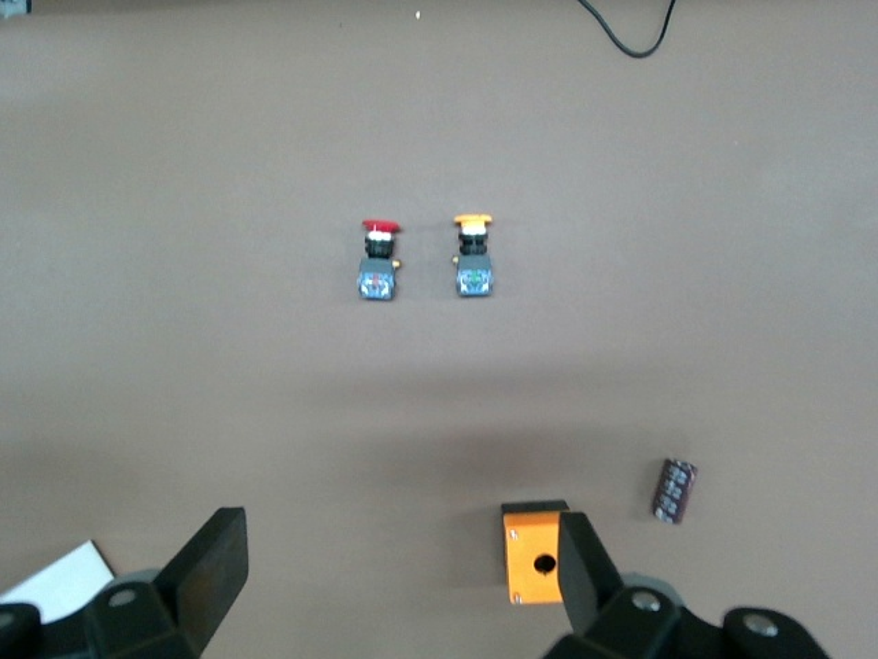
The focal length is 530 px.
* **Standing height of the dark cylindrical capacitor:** 31 mm
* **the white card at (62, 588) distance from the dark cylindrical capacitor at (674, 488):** 628 mm
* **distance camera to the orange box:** 517 mm
